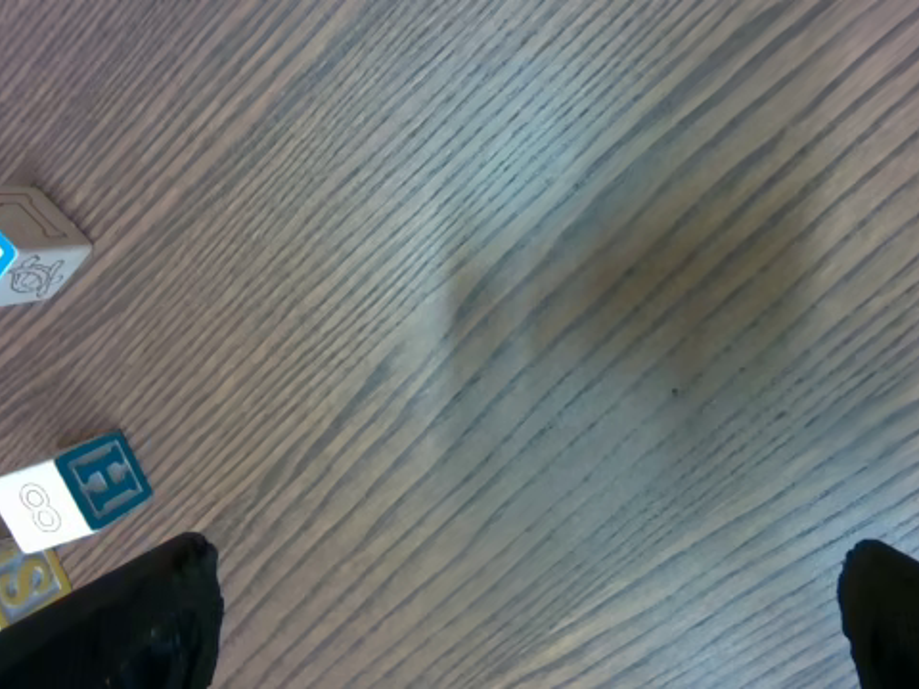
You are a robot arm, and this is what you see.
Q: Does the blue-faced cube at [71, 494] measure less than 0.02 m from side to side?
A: no
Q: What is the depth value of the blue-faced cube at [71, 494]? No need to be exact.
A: about 22 cm
